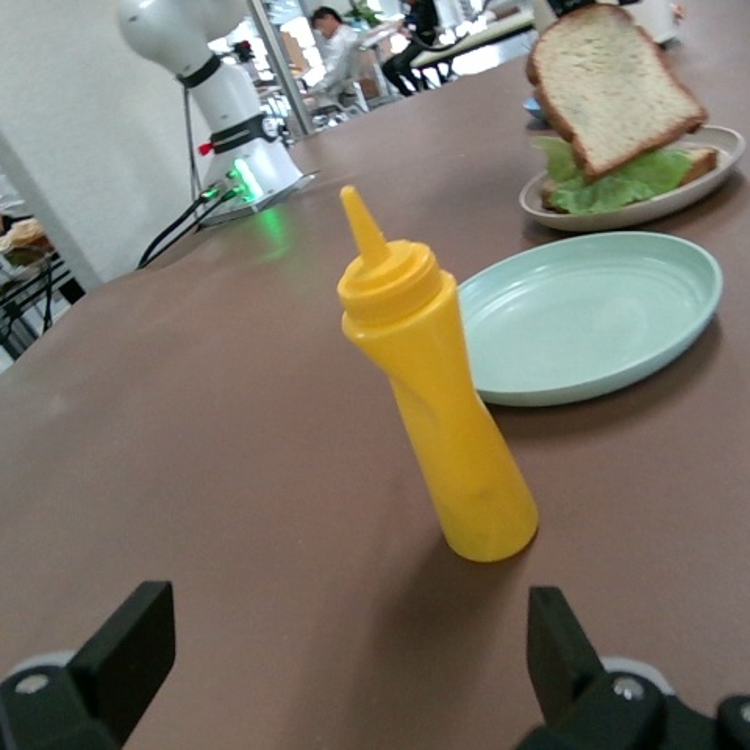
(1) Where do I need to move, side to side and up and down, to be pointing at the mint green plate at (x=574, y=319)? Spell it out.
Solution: five inches right, then three inches up
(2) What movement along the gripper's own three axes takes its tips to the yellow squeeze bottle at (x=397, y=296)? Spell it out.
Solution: zero inches right, then three inches up, then two inches forward
